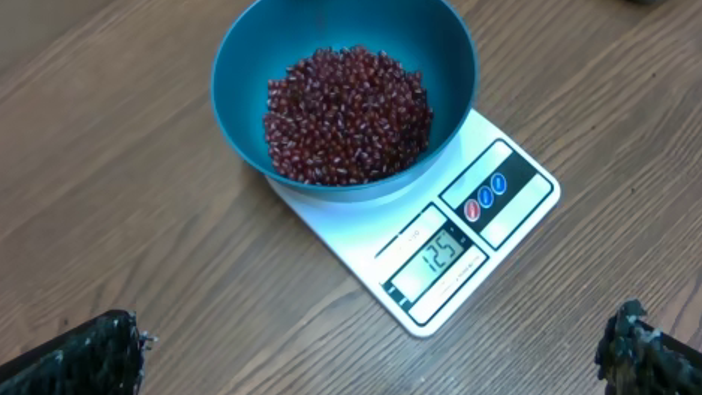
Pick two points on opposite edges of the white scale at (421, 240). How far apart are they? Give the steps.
Real size ≈ 14.9 cm
Opposite edges: (345, 263), (487, 121)
Size in pixels = √((487 - 345)² + (263 - 121)²) = 201 px
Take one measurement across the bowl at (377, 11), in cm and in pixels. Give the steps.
Real size ≈ 16.2 cm
Opposite edges: (242, 12), (444, 147)
Size in pixels = √((444 - 242)² + (147 - 12)²) = 243 px
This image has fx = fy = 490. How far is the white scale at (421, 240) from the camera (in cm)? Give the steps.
Distance from the camera = focal length × real size / size in pixels = 490 × 14.9 / 201 = 36.3 cm
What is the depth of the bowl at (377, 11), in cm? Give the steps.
Distance from the camera = focal length × real size / size in pixels = 490 × 16.2 / 243 = 32.7 cm
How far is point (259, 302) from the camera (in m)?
0.34
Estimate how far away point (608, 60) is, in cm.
41.4
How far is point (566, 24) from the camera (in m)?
0.43
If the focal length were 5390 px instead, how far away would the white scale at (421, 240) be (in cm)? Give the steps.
Distance from the camera = focal length × real size / size in pixels = 5390 × 14.9 / 201 = 399.6 cm
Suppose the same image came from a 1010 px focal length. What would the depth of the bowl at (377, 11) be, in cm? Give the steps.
Distance from the camera = focal length × real size / size in pixels = 1010 × 16.2 / 243 = 67.3 cm
